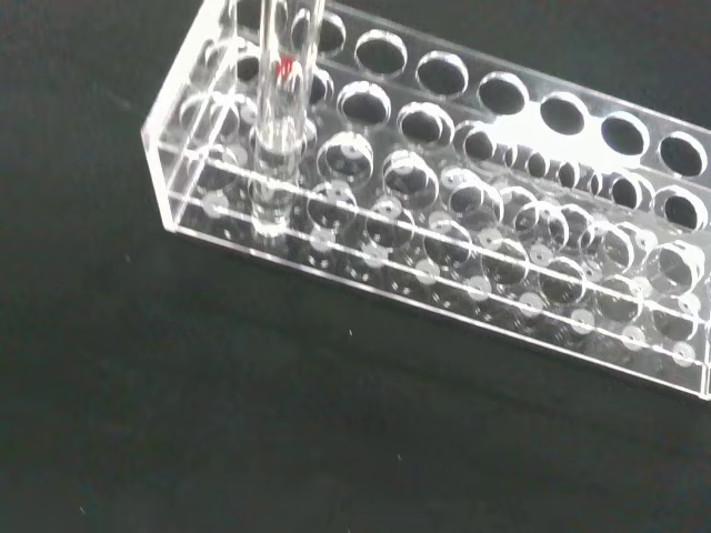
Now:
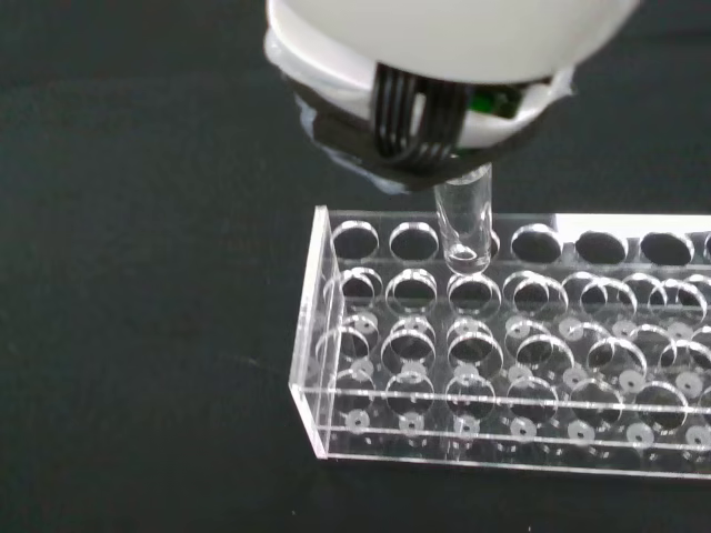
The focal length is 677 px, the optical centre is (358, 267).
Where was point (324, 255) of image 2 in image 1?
[221, 18]
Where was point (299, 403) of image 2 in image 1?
[150, 157]
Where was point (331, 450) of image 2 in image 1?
[182, 223]
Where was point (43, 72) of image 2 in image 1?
out of view
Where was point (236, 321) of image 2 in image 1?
[116, 69]
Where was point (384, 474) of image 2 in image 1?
[227, 261]
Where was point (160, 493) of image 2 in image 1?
out of view
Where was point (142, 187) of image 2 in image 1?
out of view
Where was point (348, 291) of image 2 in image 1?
[239, 67]
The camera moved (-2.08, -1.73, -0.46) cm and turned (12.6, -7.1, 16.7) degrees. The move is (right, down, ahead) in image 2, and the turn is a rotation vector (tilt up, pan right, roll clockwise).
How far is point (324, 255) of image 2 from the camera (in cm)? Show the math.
In image 1: (221, 18)
Lens distortion: small
With the camera's turn undone = (221, 18) rotated by (-12.6, 7.1, -16.7) degrees = (270, 212)
Parallax in x = 270 − 324 = -54 px
Pixels from centre = 270 − 358 = -88 px
Depth = (focal length × move right − pixels from centre × move ahead) / parallax = (677 × (-2.08) − (-88) × (-0.46)) / (-54) = (-1408.16 − 40.48) / (-54) = -1448.64 / (-54) = 26.8 cm
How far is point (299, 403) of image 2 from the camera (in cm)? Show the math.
In image 1: (150, 157)
Lens distortion: small
With the camera's turn undone = (150, 157) rotated by (-12.6, 7.1, -16.7) degrees = (238, 356)
Parallax in x = 238 − 299 = -61 px
Pixels from centre = 238 − 358 = -120 px
Depth = (focal length × move right − pixels from centre × move ahead) / parallax = (677 × (-2.08) − (-120) × (-0.46)) / (-61) = (-1408.16 − 55.2) / (-61) = -1463.36 / (-61) = 24.0 cm
